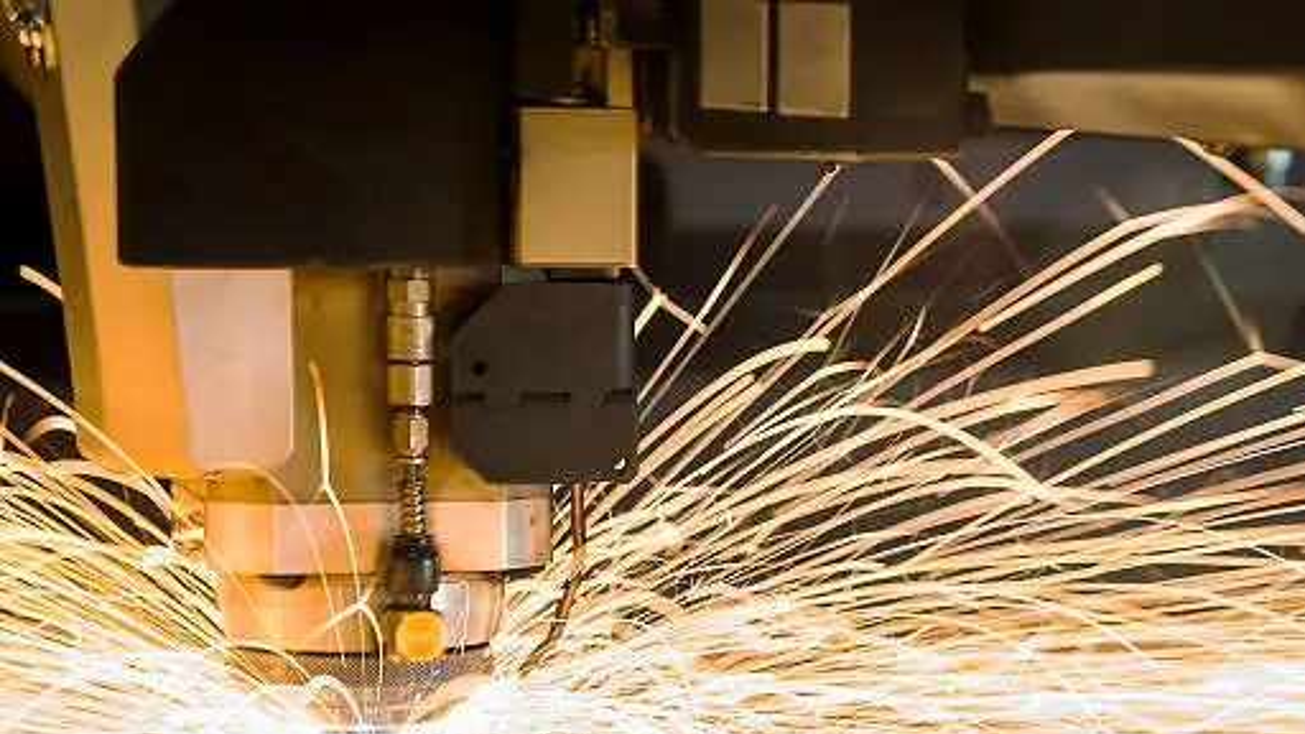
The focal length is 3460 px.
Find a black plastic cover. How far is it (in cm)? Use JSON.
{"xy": [546, 386], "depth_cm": 73.3}
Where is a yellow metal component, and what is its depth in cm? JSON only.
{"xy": [577, 189], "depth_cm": 70.5}
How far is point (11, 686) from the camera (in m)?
0.985
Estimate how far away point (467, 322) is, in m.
0.729
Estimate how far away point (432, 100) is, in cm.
69.2
